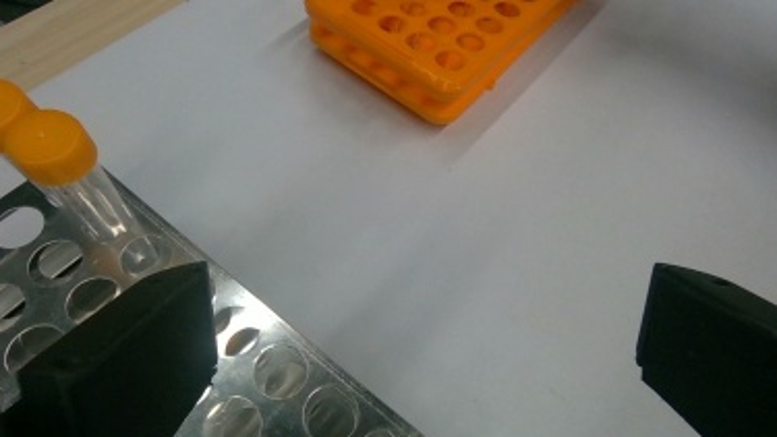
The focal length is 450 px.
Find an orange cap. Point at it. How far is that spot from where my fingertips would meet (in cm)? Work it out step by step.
Where the fingertips would meet: pixel (426, 274), depth ≈ 11.2 cm
Orange cap: pixel (50, 150), depth ≈ 12.9 cm
Ahead = object depth − fingertip depth = 12.9 − 11.2 = 1.7 cm
Right of the fingertips ≈ -10.7 cm
Down from the fingertips ≈ -3.5 cm
Straight-line distance = √(ahead² + right² + down²) = √(1.7² + (-10.7)² + (-3.5)²) = 11.4 cm
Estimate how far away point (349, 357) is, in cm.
23.4
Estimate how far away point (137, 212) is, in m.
0.18
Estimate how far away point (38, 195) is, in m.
0.18
